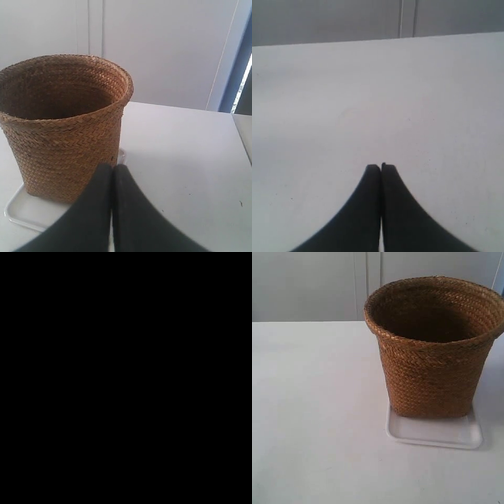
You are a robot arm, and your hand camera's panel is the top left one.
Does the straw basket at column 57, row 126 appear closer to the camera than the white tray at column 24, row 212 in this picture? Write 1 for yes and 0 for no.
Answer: 1
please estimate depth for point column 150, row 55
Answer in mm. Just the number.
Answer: 1102
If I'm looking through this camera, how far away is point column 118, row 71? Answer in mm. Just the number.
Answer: 515
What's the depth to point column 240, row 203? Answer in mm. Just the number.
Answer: 557
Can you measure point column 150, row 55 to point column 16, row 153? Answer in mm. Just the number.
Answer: 794
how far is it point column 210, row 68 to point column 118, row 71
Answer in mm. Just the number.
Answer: 704
